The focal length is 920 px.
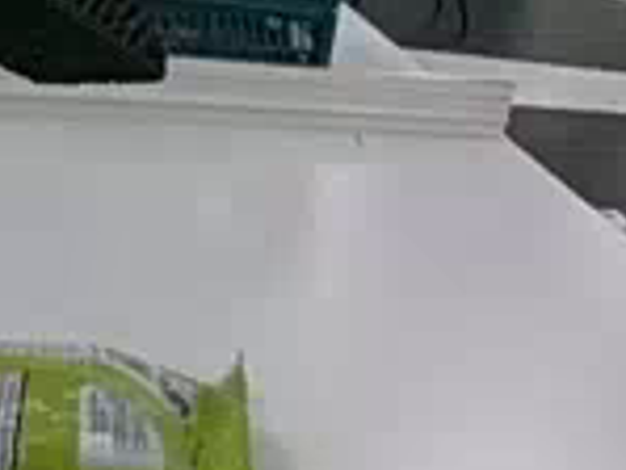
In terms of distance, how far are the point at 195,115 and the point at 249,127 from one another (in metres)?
0.037

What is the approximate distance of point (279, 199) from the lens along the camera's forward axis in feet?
1.847

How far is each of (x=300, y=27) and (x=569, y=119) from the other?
9.251 ft

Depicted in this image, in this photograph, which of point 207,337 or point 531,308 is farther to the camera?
point 531,308

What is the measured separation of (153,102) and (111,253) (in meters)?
0.184

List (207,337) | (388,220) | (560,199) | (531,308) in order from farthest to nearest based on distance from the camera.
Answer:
(560,199) → (388,220) → (531,308) → (207,337)

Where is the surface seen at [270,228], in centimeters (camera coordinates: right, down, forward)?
(-2.1, -0.3, 52.8)

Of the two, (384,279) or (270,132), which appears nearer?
(384,279)

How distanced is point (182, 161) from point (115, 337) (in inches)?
7.77

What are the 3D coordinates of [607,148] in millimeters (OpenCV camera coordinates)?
(1038, -311, 3147)

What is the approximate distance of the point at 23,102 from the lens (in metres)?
0.605

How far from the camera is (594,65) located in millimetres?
4179

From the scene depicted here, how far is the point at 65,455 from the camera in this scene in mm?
262

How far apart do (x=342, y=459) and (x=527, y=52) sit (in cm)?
400.3

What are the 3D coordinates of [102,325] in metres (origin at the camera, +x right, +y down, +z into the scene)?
(-0.089, 0.040, 0.420)

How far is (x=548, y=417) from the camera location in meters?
0.402

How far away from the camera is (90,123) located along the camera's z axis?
61.8 cm

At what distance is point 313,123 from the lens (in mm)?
677

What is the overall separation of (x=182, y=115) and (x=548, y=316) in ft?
0.949

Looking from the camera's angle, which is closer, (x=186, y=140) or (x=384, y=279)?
(x=384, y=279)

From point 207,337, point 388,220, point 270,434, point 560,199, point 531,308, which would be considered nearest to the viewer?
point 270,434

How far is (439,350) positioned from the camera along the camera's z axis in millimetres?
439

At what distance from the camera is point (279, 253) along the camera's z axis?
0.502 metres
